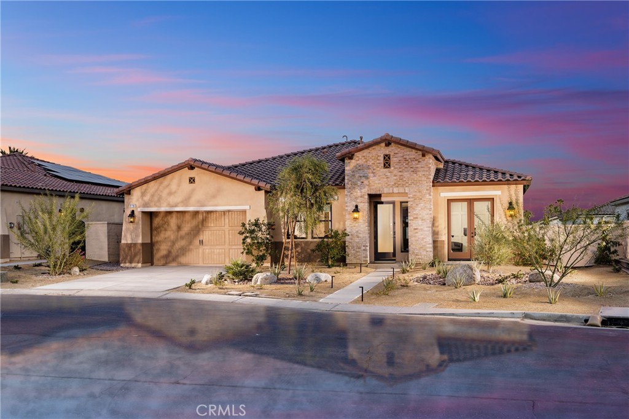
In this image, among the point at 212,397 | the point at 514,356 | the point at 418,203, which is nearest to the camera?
the point at 212,397

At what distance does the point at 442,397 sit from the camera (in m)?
6.52

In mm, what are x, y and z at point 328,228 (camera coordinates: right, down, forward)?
(598, 811, 24453)

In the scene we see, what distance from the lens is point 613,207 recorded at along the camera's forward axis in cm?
3222

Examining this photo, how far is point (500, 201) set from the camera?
23094 millimetres

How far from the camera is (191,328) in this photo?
1072 centimetres

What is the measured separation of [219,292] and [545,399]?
1138cm

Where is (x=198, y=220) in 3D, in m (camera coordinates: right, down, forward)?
(-5.13, 0.50, 25.03)

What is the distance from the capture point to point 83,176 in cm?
3591

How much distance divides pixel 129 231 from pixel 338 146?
12.3m

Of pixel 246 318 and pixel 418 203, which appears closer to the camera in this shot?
pixel 246 318

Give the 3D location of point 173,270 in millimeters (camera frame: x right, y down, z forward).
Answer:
(-5797, 2488, 23234)

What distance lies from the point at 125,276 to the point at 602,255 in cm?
1768

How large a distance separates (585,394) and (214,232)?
19.8m

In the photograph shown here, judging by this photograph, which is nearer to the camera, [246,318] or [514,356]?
[514,356]

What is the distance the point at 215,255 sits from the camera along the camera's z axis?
24.9 m

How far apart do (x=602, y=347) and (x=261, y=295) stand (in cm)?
906

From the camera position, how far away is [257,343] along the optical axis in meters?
9.27

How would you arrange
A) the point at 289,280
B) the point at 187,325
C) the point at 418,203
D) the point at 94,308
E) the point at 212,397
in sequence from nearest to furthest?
the point at 212,397 → the point at 187,325 → the point at 94,308 → the point at 289,280 → the point at 418,203

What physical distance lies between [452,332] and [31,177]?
26276mm

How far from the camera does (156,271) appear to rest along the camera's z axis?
2283 cm

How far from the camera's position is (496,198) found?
2316cm

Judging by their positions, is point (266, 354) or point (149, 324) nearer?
point (266, 354)
